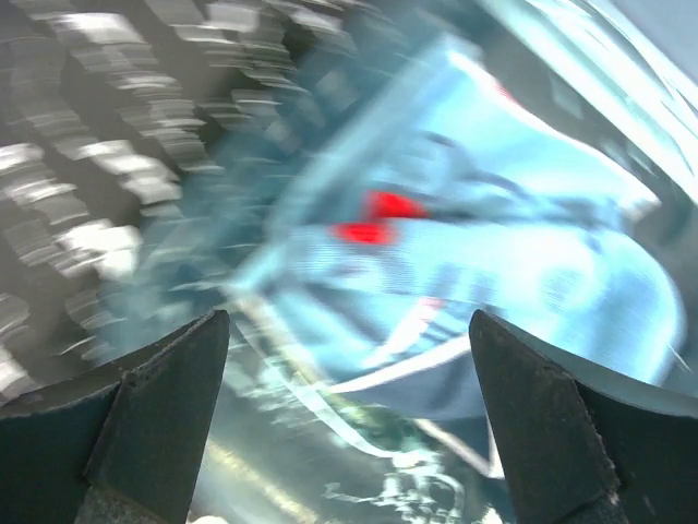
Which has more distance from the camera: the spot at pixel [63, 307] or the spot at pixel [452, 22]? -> the spot at pixel [63, 307]
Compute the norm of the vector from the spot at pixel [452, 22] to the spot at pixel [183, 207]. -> ~19.3 centimetres
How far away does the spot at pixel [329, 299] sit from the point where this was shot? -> ~27.4 centimetres
